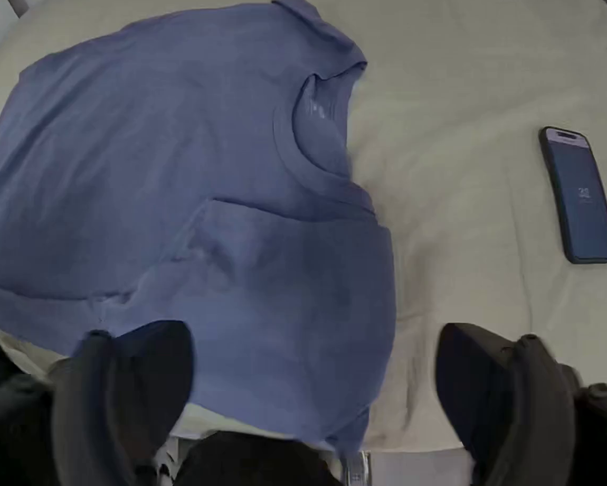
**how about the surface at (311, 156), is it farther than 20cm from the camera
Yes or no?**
yes

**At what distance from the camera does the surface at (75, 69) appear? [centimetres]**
34.6cm

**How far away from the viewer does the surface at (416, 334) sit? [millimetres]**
201mm

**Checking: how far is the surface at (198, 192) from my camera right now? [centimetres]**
25.2cm

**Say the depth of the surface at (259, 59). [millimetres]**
294mm

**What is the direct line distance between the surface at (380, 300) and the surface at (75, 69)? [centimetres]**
55.5cm

